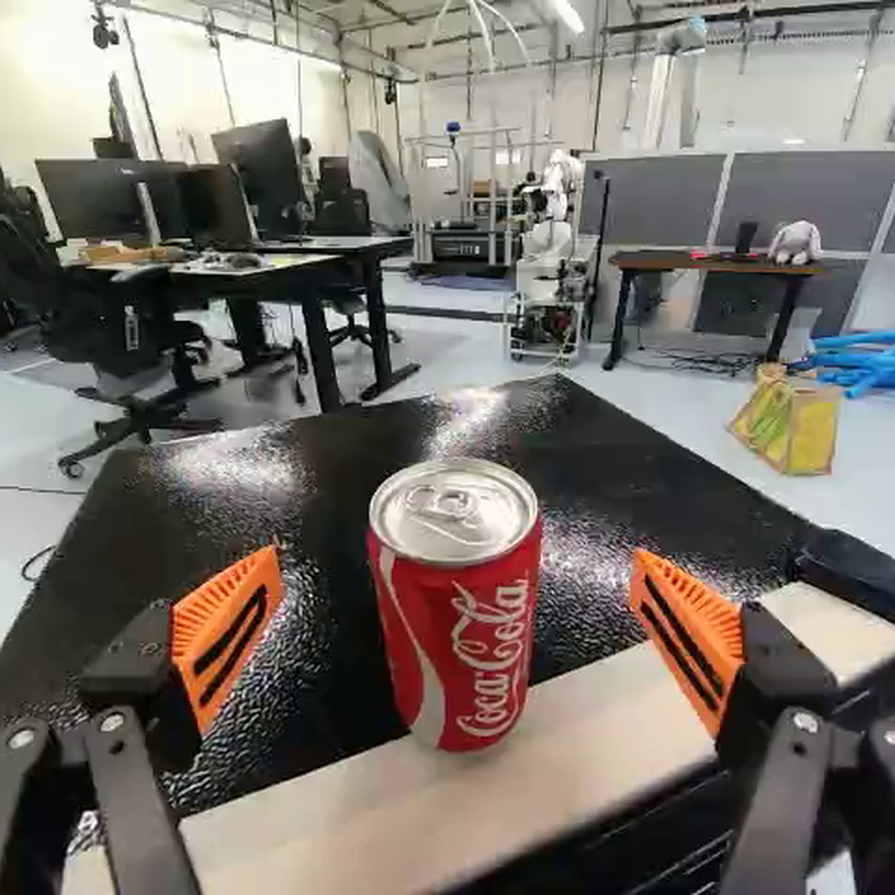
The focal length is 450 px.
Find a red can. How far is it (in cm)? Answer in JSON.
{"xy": [483, 653], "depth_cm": 14.2}
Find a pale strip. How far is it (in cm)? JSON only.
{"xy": [289, 841], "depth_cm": 15.4}
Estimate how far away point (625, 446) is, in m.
0.384
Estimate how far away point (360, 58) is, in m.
6.193
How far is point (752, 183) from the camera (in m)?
2.598
